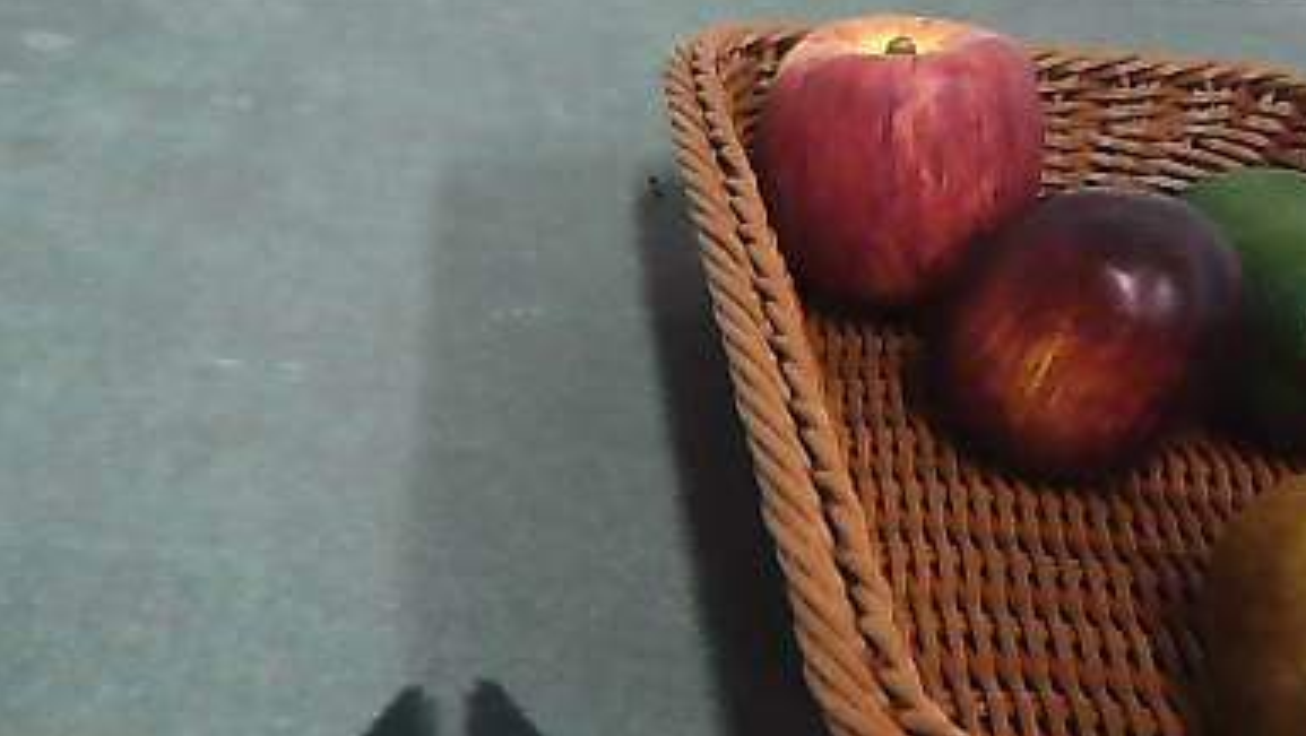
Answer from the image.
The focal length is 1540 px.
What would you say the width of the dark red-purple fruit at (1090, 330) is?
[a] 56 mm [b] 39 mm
[a]

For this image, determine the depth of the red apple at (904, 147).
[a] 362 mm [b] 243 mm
[a]

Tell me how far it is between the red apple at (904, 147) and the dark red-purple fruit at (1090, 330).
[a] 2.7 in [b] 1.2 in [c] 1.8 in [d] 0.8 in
[a]

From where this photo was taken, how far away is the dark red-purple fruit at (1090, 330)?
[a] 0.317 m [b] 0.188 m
[a]

